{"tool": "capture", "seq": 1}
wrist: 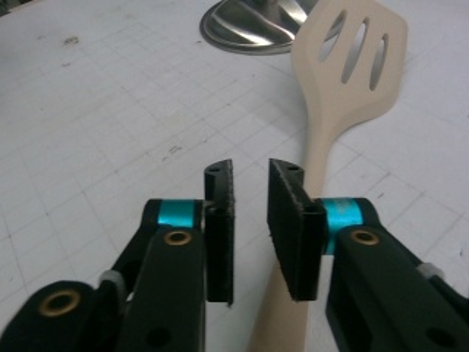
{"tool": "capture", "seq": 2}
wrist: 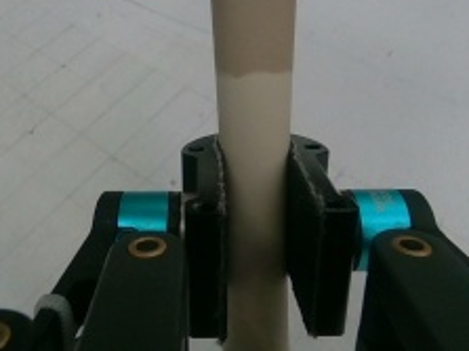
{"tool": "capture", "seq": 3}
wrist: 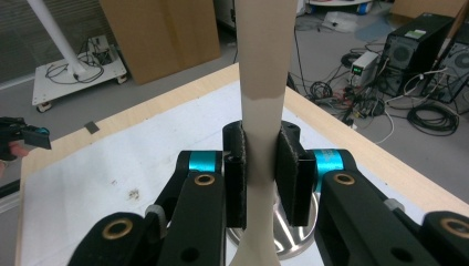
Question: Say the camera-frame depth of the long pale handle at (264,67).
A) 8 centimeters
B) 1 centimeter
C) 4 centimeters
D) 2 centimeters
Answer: A)

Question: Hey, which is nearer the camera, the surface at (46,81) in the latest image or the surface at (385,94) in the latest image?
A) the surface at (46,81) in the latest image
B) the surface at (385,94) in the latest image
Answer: B)

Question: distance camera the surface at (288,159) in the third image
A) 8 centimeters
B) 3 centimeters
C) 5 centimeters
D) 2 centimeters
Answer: A)

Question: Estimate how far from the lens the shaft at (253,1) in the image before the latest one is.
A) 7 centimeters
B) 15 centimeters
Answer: A)

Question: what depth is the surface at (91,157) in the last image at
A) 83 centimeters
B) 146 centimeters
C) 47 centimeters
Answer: C)

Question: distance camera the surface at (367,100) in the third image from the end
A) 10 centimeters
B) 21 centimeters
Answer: B)

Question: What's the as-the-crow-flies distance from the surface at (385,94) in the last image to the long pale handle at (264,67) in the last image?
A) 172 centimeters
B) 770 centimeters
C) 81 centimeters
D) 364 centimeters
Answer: A)

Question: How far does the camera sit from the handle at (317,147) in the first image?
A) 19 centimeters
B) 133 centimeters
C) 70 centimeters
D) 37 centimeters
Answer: A)

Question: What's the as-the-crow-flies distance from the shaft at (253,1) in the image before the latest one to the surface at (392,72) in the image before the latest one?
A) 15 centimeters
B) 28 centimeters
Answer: A)

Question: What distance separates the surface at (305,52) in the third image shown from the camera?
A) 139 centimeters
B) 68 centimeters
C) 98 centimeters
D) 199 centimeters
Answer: D)

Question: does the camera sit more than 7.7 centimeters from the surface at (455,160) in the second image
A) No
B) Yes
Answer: B)

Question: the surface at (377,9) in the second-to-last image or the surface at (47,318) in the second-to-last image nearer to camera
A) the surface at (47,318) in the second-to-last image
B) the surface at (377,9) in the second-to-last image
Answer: A)

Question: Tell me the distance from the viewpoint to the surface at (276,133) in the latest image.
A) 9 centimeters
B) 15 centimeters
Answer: A)

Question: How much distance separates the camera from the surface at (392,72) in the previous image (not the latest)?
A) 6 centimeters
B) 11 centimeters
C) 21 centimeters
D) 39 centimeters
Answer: C)

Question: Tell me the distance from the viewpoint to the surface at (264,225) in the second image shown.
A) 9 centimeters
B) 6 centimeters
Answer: A)

